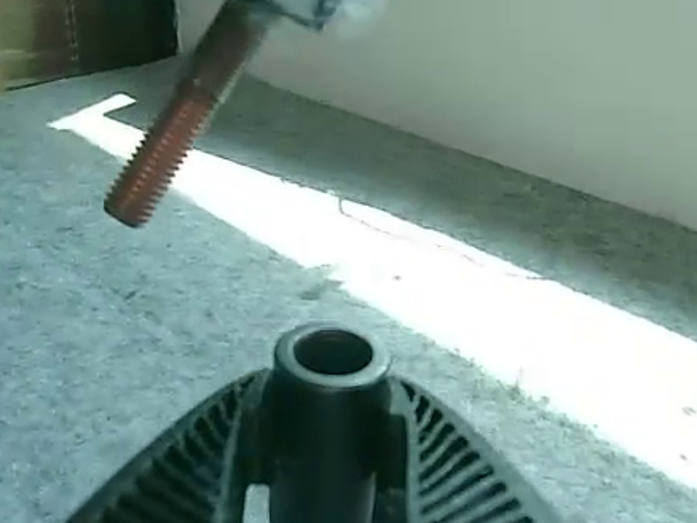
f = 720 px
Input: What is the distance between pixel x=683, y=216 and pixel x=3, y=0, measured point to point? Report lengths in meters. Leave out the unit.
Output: 0.600
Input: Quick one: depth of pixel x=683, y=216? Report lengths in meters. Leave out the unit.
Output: 0.469
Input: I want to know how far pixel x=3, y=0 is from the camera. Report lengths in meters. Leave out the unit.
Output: 0.658
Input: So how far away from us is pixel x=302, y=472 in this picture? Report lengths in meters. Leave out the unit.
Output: 0.117
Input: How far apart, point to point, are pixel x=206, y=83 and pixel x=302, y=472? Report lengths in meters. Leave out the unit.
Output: 0.083
